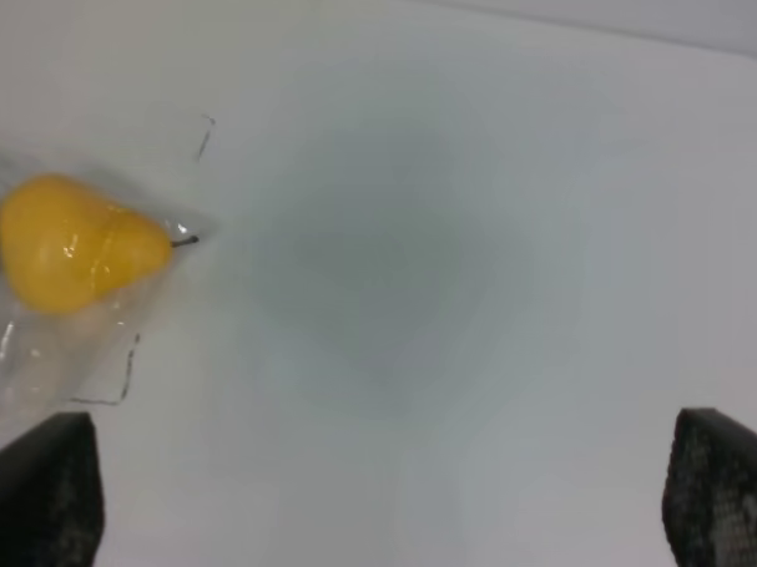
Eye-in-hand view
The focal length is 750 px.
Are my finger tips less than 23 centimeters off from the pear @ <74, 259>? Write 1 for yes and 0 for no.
0
